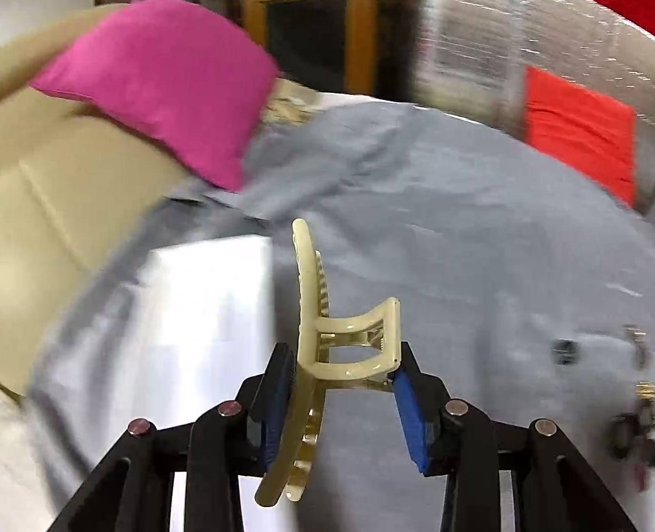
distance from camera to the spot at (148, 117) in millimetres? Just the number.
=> 327
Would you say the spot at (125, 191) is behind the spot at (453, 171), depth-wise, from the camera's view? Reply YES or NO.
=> NO
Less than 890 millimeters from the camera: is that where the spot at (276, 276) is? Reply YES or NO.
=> YES
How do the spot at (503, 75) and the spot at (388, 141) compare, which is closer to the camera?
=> spot at (388, 141)
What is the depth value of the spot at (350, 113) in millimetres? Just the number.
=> 539
